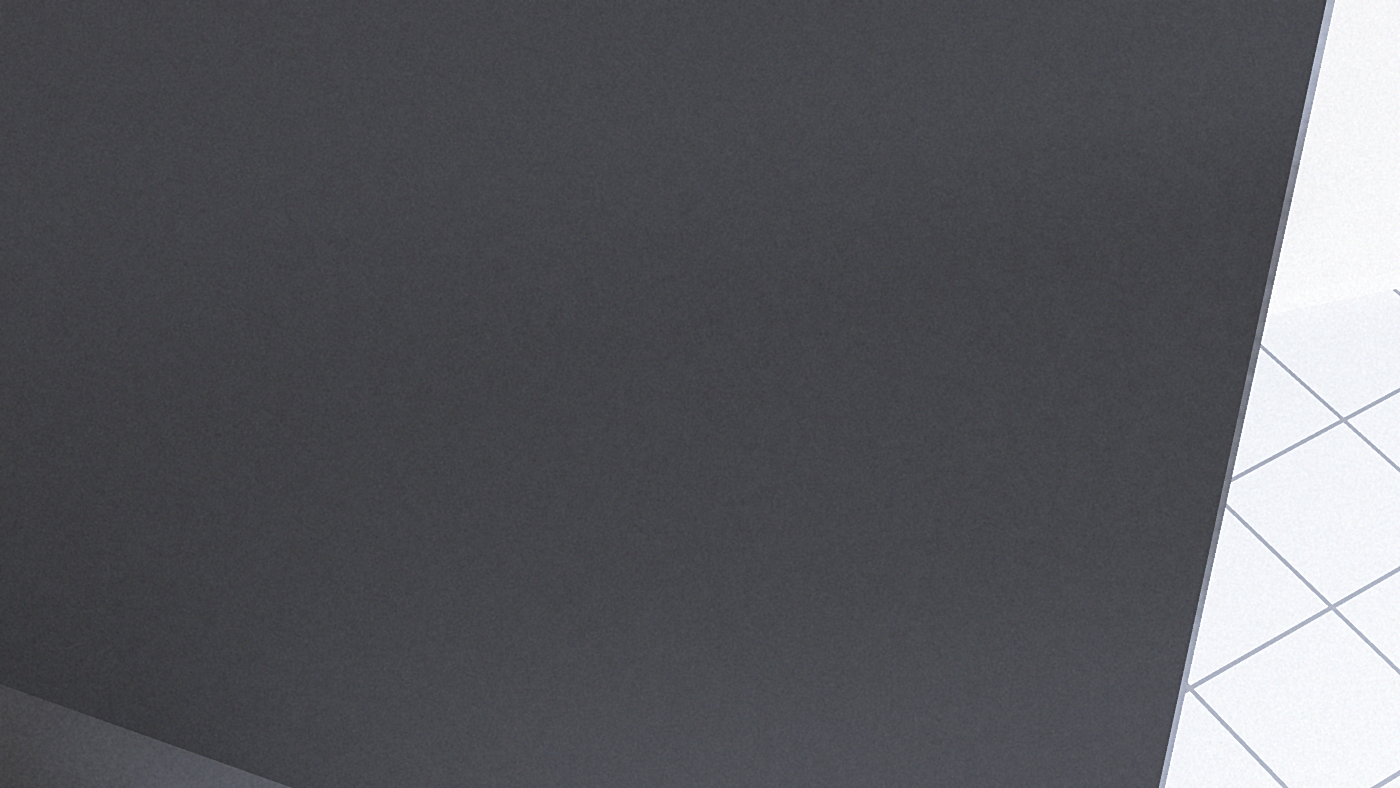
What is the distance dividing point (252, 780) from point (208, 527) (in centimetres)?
16.0

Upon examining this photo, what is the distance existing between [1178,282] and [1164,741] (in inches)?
3.06

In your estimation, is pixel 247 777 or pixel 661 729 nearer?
pixel 661 729

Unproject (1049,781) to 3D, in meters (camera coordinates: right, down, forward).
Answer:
(0.046, 0.051, 0.334)

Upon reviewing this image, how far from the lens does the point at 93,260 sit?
33.7 centimetres

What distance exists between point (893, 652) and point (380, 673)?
9.1 cm

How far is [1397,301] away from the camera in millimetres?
626

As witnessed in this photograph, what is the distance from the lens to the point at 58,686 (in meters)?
0.425

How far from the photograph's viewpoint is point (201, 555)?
14.88 inches

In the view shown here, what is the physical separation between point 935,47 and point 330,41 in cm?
7.5

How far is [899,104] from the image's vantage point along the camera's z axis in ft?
0.862

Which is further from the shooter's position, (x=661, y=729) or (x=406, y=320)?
(x=661, y=729)

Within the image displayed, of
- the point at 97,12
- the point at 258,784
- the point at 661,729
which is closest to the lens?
the point at 97,12

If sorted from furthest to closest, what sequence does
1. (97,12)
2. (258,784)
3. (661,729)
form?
(258,784) → (661,729) → (97,12)

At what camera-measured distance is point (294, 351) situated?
334 mm

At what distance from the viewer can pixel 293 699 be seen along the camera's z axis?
0.397 m

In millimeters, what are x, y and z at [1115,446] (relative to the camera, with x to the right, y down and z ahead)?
(47, 6, 285)

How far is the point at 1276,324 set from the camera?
621 millimetres

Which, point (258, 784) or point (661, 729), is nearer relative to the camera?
point (661, 729)

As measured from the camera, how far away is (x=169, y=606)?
0.392 metres

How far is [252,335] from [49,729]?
222mm

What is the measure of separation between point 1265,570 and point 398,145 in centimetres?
32.2

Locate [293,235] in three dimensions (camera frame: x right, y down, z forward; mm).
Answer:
(-51, -20, 317)
